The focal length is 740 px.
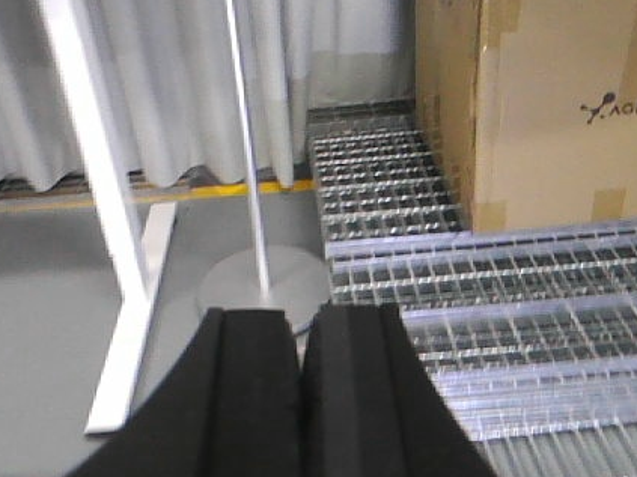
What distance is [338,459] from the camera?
0.089m

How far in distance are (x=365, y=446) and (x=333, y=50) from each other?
5.937 ft

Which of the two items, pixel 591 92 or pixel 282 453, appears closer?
pixel 282 453

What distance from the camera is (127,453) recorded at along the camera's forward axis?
0.087m

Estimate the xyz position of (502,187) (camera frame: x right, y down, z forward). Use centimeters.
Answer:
(30.3, -8.5, 123.5)

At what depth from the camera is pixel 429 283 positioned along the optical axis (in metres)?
1.296

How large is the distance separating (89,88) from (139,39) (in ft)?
1.650

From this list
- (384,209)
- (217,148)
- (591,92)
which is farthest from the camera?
(217,148)

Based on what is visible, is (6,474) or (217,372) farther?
(6,474)

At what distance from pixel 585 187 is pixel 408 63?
2.460 feet

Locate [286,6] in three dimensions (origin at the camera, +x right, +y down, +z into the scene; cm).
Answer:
(-7.2, -53.0, 166.0)

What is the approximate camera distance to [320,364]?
10.7 cm

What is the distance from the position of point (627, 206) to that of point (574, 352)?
276 mm

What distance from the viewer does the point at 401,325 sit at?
0.119 metres

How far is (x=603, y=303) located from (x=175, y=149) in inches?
42.64

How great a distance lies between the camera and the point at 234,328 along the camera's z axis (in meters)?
0.119

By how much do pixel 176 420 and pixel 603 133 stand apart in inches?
47.70

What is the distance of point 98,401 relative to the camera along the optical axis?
51.09 inches

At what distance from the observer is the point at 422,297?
1.275 metres

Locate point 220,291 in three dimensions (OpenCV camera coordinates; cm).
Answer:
(-20.1, 10.8, 154.2)

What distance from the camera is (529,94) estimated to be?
114.4cm

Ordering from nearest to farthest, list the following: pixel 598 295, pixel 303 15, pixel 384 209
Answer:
1. pixel 598 295
2. pixel 384 209
3. pixel 303 15

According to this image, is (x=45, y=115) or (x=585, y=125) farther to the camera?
(x=45, y=115)
